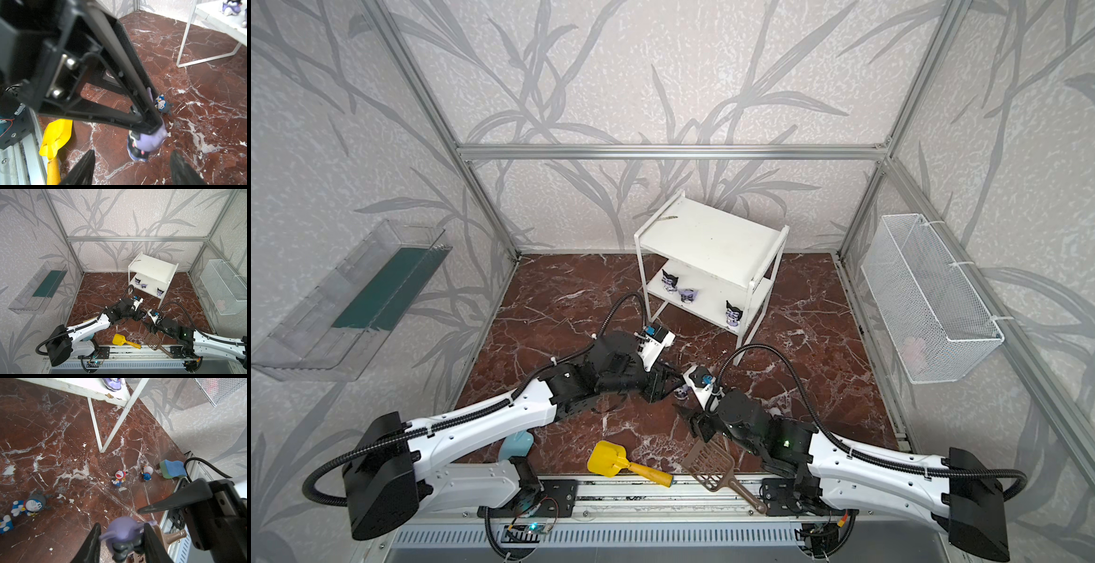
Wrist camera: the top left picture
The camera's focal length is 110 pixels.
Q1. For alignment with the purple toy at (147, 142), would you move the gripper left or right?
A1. right

